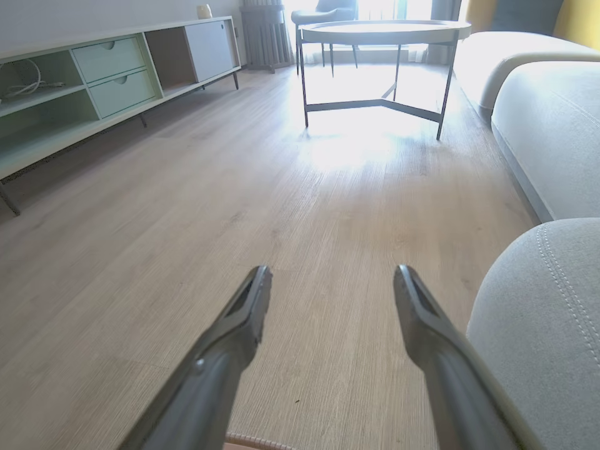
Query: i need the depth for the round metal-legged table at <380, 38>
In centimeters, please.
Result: 113.6
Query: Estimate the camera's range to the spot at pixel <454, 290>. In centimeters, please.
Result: 65.8
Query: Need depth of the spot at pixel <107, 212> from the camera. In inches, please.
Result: 42.9
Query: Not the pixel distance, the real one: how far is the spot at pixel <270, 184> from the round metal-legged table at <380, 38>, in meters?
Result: 0.703
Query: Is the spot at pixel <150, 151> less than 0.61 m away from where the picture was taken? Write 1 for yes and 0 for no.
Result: 0
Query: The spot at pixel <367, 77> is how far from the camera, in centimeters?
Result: 224.1
